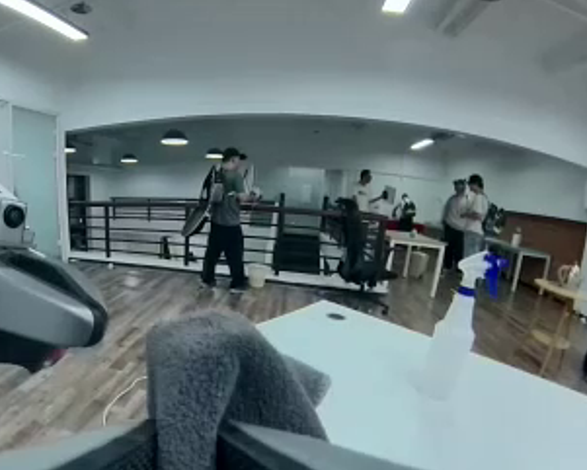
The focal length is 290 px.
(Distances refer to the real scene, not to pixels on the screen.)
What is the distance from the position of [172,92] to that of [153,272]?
2.357m

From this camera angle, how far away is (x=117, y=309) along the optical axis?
2.288 m

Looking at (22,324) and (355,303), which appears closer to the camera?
(22,324)

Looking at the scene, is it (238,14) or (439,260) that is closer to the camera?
(238,14)

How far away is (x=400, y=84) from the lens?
3509 millimetres

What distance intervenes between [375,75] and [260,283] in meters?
2.815

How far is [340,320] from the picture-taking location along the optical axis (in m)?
0.919

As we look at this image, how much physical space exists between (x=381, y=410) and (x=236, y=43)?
387.4cm

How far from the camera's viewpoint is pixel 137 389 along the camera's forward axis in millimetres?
1327

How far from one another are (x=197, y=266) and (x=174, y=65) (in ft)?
8.785

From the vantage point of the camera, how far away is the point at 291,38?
3.302 m

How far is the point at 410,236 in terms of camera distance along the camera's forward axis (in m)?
4.200

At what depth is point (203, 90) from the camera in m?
3.383

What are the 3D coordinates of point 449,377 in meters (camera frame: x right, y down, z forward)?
(0.320, 0.262, 0.548)

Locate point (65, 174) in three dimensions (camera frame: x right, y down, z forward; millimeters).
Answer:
(-3199, -1001, 3406)

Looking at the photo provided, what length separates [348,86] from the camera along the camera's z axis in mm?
3487

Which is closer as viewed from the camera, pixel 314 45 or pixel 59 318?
pixel 59 318

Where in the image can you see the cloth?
(215, 377)
